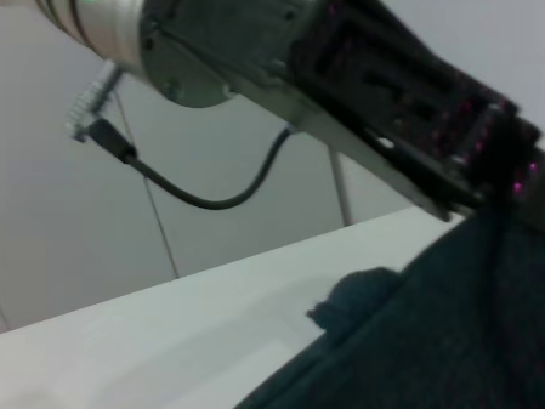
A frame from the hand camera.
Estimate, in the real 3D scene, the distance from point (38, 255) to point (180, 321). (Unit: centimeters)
Around 90.6 cm, point to point.

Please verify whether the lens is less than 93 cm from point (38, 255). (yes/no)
No

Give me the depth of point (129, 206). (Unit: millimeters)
Around 1417 mm.

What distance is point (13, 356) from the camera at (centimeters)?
The depth is 62.4 cm.

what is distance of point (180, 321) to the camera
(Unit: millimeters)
Roughly 621 mm.

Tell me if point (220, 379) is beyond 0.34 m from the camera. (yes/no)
Yes

